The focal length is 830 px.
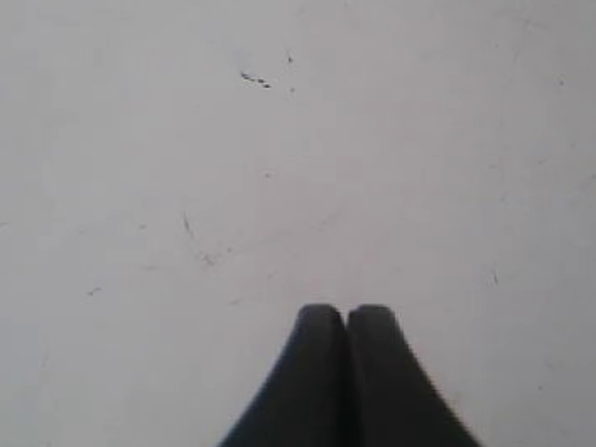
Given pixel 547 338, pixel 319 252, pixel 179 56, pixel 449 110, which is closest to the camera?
pixel 547 338

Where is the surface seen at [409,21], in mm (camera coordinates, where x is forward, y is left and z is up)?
(324, -44, 81)

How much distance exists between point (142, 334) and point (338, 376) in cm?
16.0

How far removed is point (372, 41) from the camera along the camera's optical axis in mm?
318

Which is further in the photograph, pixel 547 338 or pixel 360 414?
pixel 547 338

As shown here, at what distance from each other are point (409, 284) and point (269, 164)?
0.067 meters

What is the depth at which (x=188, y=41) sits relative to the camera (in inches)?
12.93

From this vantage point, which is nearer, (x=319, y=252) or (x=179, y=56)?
(x=319, y=252)

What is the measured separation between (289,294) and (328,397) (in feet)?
0.519

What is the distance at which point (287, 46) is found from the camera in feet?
1.052

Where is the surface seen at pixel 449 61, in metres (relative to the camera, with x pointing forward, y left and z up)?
(0.307, -0.057, 0.061)

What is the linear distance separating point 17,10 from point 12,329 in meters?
0.159

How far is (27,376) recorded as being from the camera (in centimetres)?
24.2

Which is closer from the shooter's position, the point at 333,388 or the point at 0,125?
the point at 333,388

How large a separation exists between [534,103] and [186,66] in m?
0.131

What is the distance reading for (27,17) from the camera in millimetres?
347

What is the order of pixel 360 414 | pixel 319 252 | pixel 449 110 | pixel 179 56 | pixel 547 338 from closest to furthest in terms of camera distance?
1. pixel 360 414
2. pixel 547 338
3. pixel 319 252
4. pixel 449 110
5. pixel 179 56

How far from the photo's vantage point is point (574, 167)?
0.886ft

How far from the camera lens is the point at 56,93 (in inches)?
12.41

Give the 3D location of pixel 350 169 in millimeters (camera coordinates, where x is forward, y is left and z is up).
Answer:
(278, -18, 18)

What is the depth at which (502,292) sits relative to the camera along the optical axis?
0.243 m

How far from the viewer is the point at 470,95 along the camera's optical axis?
0.967 feet

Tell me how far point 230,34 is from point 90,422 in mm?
163
